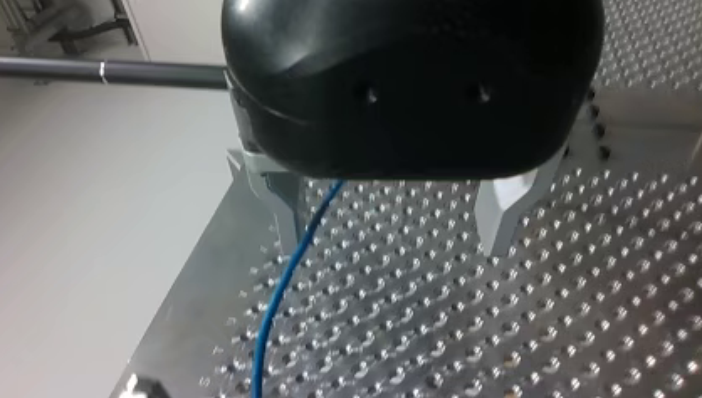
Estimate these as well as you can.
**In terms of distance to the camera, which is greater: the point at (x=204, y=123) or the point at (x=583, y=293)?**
point at (x=204, y=123)

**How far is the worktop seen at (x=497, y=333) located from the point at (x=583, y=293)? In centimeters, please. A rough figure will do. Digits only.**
6

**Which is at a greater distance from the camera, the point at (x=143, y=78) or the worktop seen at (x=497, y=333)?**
point at (x=143, y=78)

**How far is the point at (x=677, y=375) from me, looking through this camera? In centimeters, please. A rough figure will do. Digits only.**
26

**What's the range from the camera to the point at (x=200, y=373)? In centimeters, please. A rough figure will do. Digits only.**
28

